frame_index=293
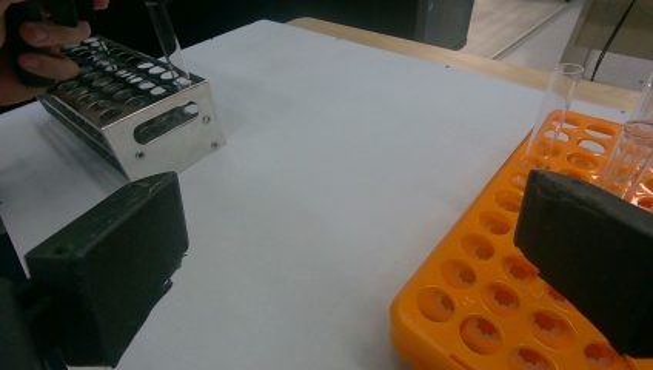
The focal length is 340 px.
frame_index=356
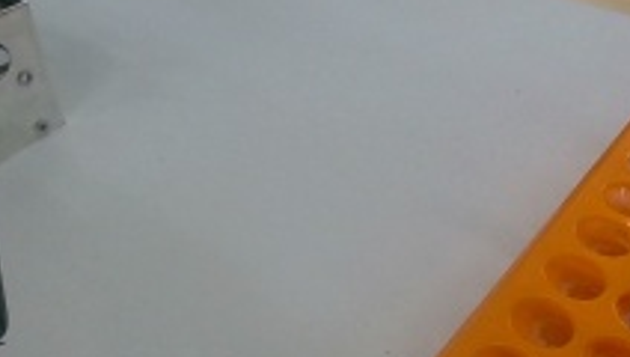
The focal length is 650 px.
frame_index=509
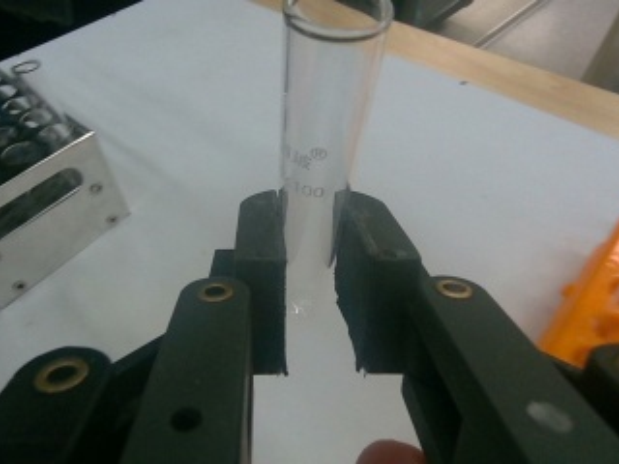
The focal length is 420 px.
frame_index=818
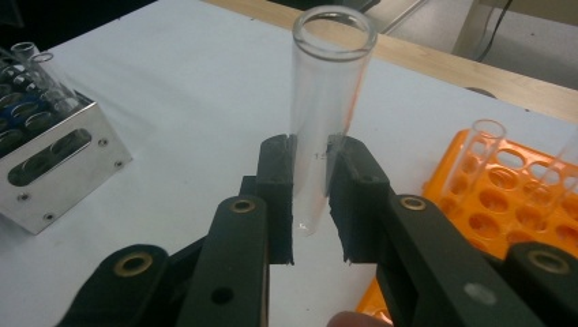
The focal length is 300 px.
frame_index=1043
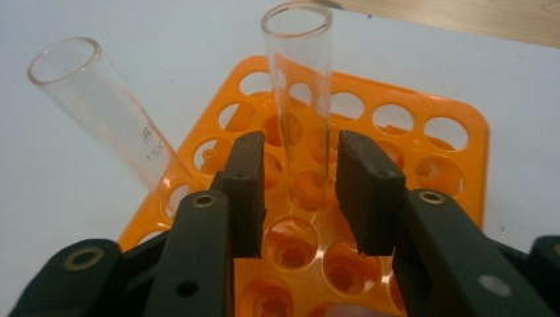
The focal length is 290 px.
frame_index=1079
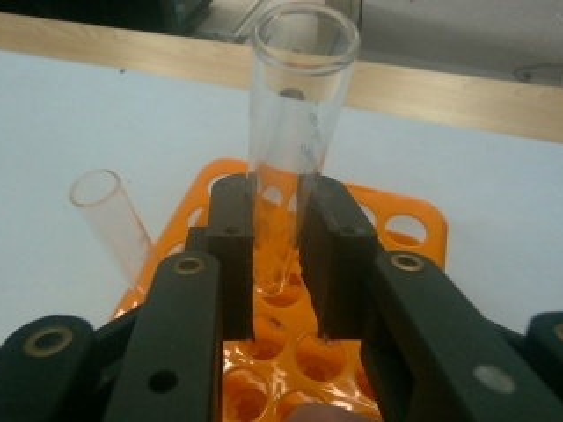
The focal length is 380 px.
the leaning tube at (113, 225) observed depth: 11.2 cm
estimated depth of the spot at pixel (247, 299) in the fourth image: 4.8 cm
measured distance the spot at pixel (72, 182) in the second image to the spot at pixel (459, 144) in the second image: 19.5 cm
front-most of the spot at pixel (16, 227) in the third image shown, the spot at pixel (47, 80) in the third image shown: the spot at pixel (16, 227) in the third image shown
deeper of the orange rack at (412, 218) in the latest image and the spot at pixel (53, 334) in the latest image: the orange rack at (412, 218) in the latest image
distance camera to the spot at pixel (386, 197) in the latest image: 19.2 cm
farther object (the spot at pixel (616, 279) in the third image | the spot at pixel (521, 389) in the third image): the spot at pixel (616, 279) in the third image
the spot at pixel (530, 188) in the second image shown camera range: 30.8 cm
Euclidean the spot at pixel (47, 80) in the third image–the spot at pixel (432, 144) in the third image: 37.9 cm
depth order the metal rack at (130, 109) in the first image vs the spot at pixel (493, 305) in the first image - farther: the metal rack at (130, 109) in the first image
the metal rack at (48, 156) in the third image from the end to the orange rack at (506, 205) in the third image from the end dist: 34.4 cm
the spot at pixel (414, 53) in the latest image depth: 157.8 cm
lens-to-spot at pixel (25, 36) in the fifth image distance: 26.0 cm
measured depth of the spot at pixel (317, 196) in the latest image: 9.2 cm
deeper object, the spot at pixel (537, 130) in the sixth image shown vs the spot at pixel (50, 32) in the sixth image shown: the spot at pixel (50, 32) in the sixth image shown
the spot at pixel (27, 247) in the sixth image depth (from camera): 22.8 cm
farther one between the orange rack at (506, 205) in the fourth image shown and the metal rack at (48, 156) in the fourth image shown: the metal rack
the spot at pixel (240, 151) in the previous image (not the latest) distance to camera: 8.7 cm
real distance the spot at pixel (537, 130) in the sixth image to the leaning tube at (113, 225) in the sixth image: 33.5 cm
